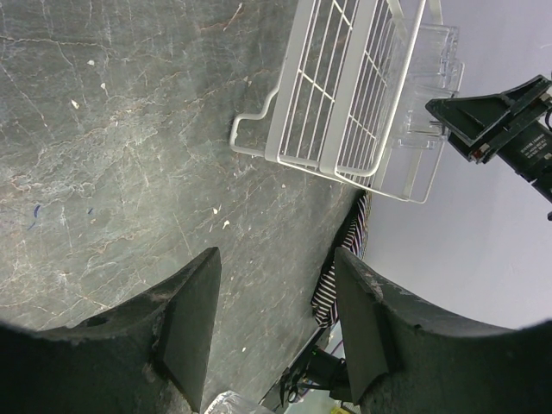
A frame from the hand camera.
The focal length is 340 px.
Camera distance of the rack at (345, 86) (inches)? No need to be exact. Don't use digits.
Ten inches
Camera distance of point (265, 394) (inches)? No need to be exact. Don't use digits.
Twenty-two inches
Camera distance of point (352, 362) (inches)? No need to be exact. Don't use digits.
Four inches
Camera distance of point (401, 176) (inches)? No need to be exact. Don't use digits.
Twenty-six inches
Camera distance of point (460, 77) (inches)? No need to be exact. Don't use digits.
Twenty-two inches
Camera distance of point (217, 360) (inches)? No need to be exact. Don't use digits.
Sixteen inches
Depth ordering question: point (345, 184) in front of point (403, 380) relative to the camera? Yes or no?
No
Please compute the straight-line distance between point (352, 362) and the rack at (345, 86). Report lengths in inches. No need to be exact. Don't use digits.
Eight inches
